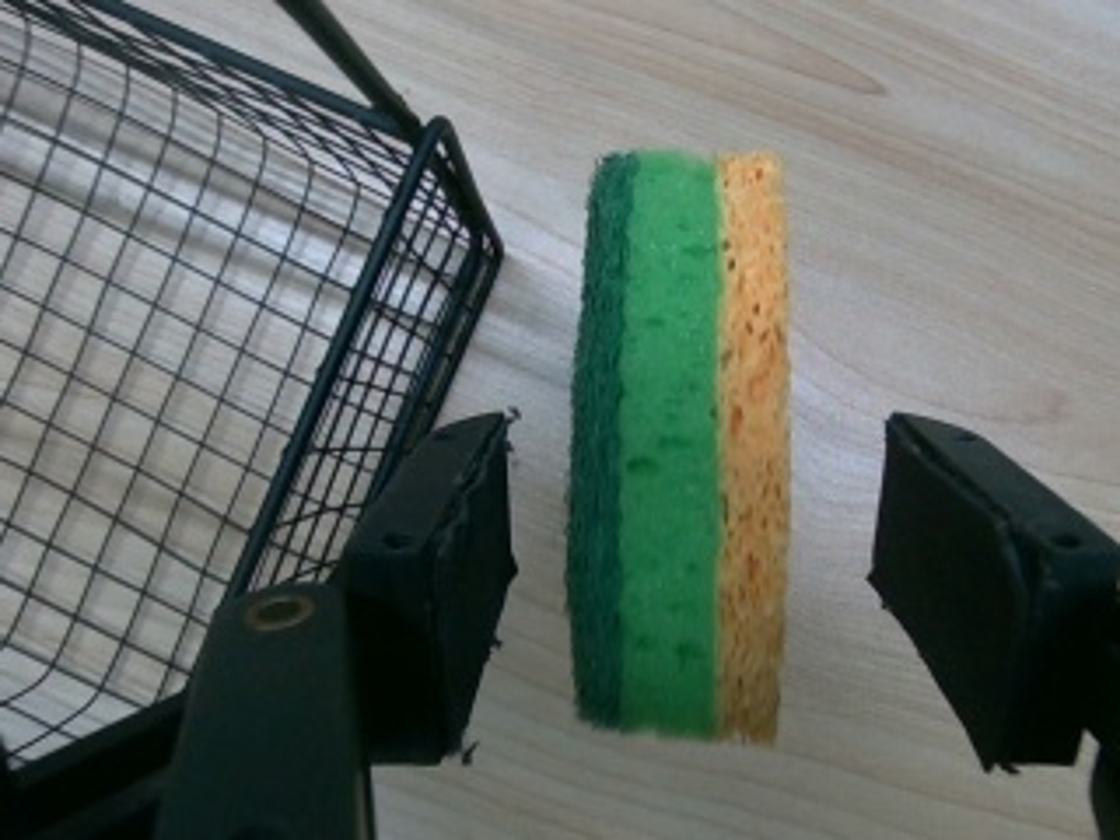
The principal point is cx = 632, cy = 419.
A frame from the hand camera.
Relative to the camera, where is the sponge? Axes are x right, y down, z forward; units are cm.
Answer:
(0.5, 0.9, 9.0)
